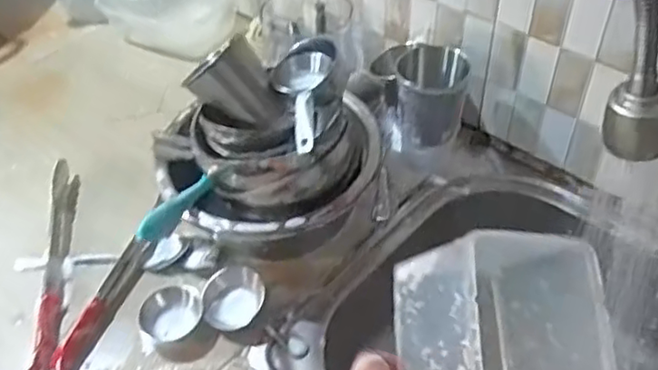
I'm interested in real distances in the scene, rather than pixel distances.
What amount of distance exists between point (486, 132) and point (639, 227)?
202mm

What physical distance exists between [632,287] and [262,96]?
45.0 centimetres

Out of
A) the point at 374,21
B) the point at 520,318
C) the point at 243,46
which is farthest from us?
the point at 374,21

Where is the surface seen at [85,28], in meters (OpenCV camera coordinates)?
(-0.391, -0.251, 1.011)

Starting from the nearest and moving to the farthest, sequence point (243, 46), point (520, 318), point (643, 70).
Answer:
point (643, 70), point (520, 318), point (243, 46)

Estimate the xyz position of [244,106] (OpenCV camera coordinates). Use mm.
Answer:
(-82, -76, 611)

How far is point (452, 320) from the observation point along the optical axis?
1.403ft

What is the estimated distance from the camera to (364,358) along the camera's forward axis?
462 millimetres

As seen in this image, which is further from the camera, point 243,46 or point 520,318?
point 243,46

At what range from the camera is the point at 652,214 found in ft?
2.142

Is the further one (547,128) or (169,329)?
(547,128)

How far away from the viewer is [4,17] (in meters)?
1.090

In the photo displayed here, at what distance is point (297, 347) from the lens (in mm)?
606

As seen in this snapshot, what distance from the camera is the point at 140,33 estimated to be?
3.155ft

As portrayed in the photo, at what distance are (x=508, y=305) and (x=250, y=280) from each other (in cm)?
24.2

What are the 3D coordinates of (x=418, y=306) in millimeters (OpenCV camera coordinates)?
(66, 90, 467)

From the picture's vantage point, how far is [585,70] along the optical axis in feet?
2.058

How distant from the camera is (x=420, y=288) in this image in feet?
1.541

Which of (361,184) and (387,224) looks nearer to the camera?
(361,184)

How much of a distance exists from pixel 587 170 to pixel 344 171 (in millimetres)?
267

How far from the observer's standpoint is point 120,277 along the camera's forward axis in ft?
2.156

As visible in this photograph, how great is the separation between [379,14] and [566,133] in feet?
0.888

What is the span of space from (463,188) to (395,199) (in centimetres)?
8.2
